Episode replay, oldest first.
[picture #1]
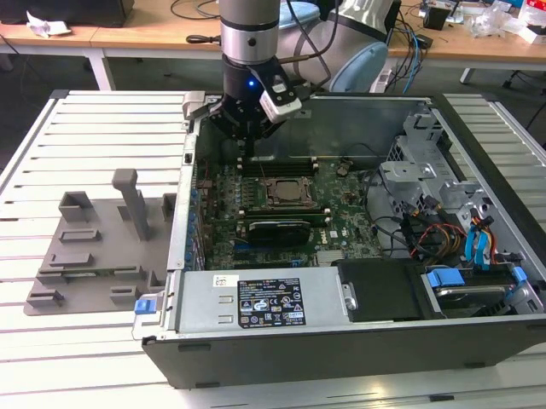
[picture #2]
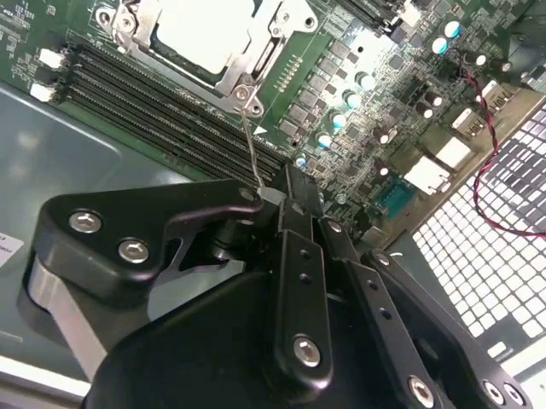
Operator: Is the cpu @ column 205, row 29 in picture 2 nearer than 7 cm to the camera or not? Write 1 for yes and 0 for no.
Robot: 0
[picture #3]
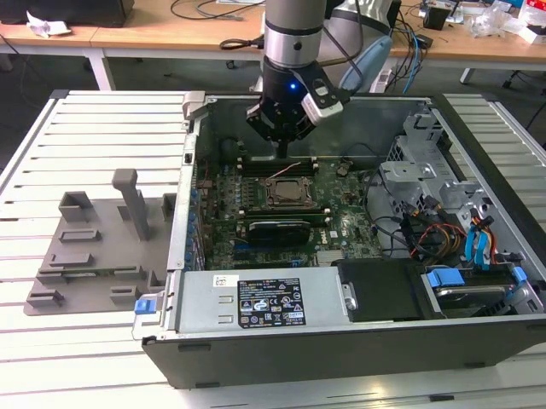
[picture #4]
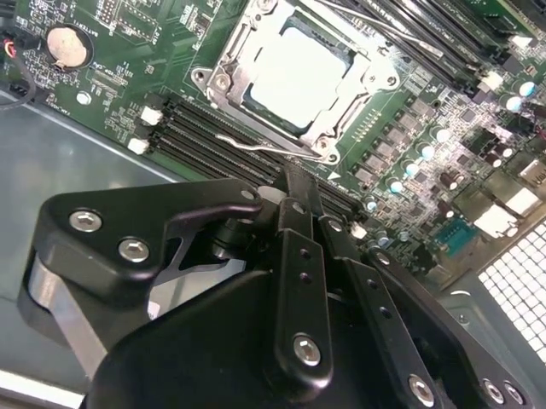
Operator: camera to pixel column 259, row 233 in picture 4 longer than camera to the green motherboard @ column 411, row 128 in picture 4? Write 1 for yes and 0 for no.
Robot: 0
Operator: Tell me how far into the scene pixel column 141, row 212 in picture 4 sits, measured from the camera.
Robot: Estimated at 8.1 cm.
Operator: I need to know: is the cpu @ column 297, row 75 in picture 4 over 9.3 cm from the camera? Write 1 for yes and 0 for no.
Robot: 1
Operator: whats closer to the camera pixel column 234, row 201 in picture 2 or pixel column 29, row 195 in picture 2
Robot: That would be pixel column 234, row 201 in picture 2.
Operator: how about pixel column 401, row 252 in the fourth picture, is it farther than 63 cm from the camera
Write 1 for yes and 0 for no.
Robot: 0
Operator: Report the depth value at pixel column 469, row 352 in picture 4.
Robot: Approximately 8.6 cm.
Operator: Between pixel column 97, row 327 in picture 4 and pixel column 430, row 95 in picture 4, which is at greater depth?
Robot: Pixel column 430, row 95 in picture 4 lies farther out.
